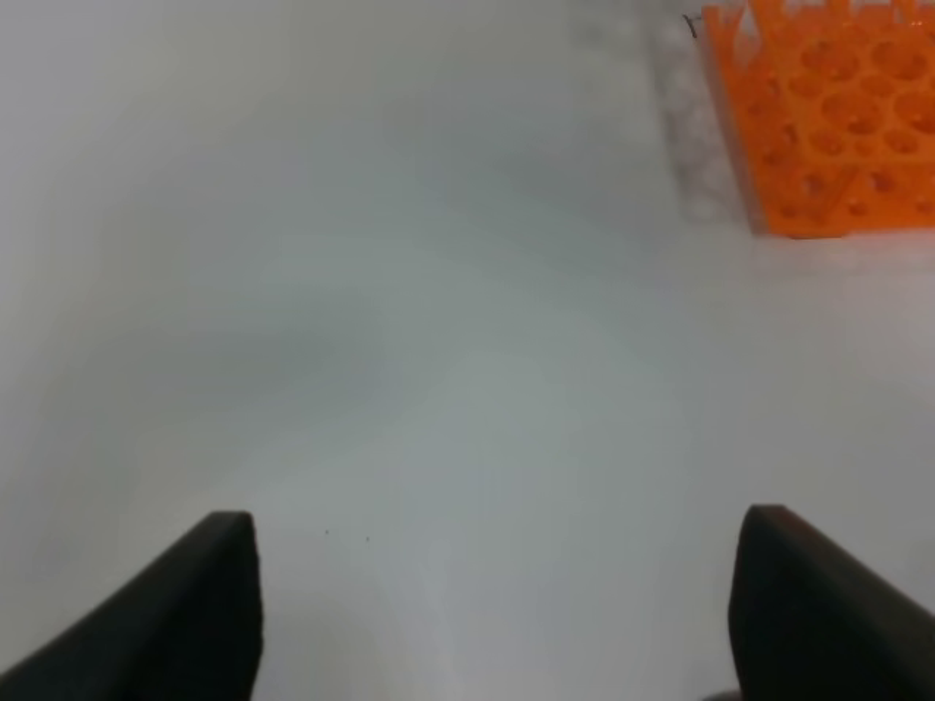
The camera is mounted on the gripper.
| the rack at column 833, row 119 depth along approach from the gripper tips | 0.32 meters |
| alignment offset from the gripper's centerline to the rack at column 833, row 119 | right by 0.16 meters, up by 0.01 meters |
